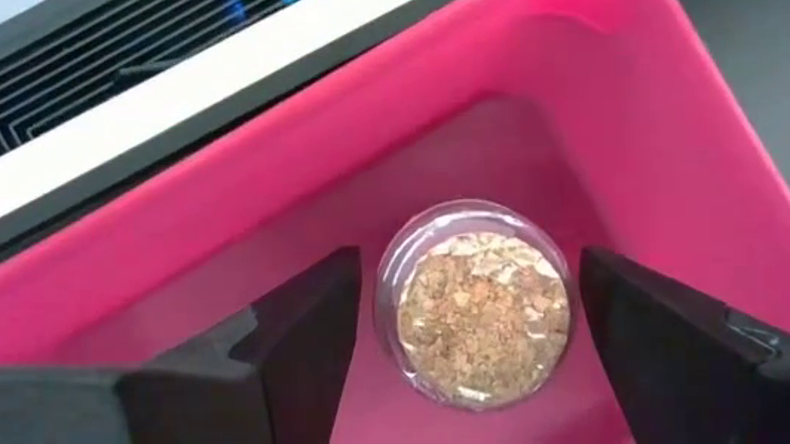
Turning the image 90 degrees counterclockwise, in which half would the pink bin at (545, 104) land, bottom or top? top
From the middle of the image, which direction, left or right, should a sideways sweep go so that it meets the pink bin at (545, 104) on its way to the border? right
